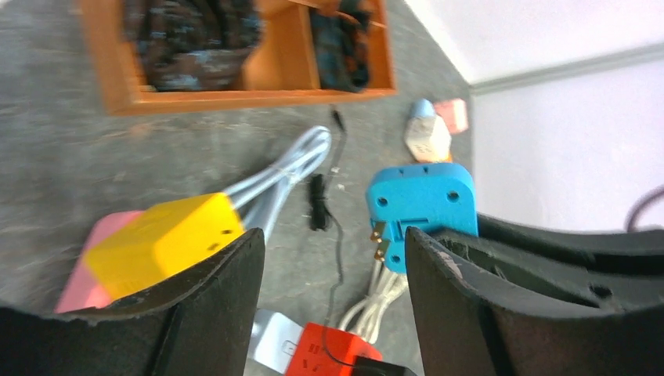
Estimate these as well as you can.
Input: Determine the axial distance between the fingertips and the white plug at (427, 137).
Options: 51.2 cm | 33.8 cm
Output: 33.8 cm
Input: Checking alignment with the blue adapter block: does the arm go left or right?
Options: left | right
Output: right
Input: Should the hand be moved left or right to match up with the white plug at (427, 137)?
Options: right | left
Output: right
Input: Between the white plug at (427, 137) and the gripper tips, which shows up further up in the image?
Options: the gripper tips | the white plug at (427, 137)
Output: the white plug at (427, 137)
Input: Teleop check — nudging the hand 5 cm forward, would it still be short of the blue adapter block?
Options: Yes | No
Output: No
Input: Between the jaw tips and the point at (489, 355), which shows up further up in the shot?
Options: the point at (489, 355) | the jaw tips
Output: the jaw tips
